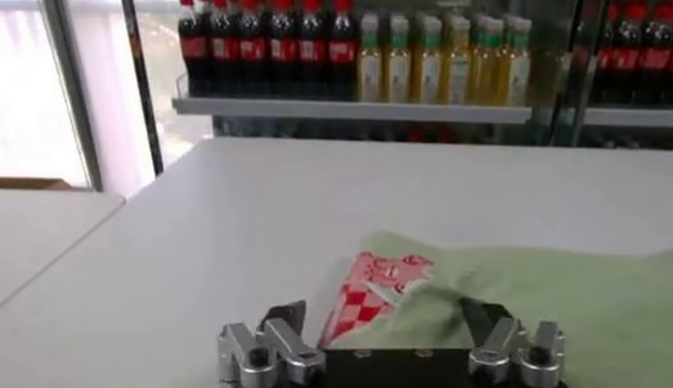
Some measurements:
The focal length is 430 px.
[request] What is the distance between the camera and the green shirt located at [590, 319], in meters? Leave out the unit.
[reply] 0.249
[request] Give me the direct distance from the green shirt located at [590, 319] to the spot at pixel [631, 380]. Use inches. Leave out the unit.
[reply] 1.8
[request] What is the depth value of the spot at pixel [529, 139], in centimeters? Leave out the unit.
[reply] 106.7
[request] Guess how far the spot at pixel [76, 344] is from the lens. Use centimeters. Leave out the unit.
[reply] 23.8
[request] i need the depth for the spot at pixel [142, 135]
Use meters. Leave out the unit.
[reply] 1.858
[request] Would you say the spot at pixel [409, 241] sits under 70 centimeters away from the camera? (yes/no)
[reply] Yes.
